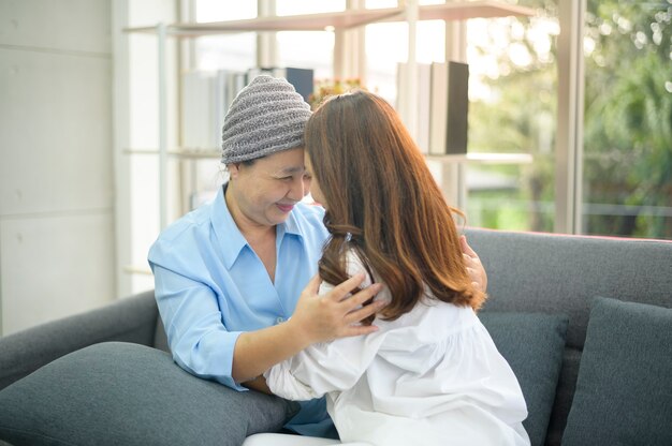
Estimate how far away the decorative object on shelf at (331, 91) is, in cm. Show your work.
Opposite edges: (308, 101), (361, 81)
True span ≈ 20.0 cm
Span in the image = √((361 − 308)² + (101 − 81)²) = 57 px
Focal length ≈ 810 px
Distance from the camera = focal length × true span ÷ span in the image = 810 × 20.0 ÷ 57 = 284.2 cm
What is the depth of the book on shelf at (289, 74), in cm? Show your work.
Opposite edges: (247, 70), (313, 90)
True span ≈ 25.4 cm
Span in the image = √((313 − 247)² + (90 − 70)²) = 69 px
Distance from the camera = focal length × true span ÷ span in the image = 810 × 25.4 ÷ 69 = 298.2 cm
